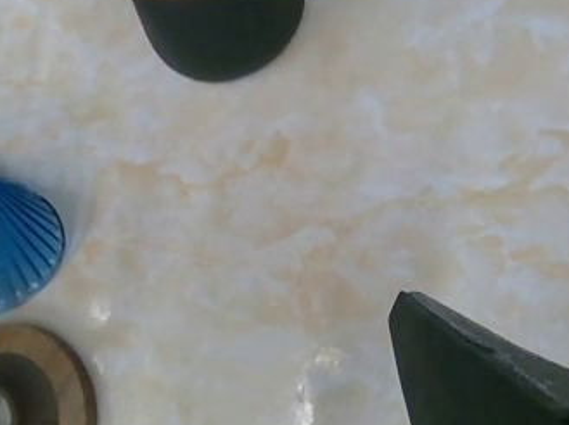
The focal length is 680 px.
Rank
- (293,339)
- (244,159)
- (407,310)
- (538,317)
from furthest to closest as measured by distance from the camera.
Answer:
(244,159)
(293,339)
(538,317)
(407,310)

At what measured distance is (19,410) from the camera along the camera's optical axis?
1.079 ft

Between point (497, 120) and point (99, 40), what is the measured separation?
8.94 inches

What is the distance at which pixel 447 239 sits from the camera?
323 mm

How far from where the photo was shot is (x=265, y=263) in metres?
0.339

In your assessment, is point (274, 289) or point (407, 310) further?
point (274, 289)

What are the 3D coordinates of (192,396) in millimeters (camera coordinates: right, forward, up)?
(-45, 331, -91)

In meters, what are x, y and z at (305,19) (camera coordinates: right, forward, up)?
(0.011, 0.367, 0.103)

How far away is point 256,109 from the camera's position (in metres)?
0.361

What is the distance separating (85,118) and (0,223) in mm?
77

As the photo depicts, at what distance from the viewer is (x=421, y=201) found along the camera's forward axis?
330 mm

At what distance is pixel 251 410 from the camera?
32.3 cm

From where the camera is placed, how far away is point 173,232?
35.4 cm

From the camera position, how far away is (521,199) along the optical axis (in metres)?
0.320

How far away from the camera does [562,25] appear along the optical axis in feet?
1.103

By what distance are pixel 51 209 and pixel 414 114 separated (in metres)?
0.187

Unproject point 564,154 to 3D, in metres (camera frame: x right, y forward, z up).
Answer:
(0.126, 0.321, 0.026)

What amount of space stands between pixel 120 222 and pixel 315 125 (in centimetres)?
11.7

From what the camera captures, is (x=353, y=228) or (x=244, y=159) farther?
(x=244, y=159)

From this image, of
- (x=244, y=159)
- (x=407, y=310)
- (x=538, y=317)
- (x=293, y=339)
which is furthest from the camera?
(x=244, y=159)

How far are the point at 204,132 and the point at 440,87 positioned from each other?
0.122 m

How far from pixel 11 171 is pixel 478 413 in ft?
1.126

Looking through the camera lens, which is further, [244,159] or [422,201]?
[244,159]
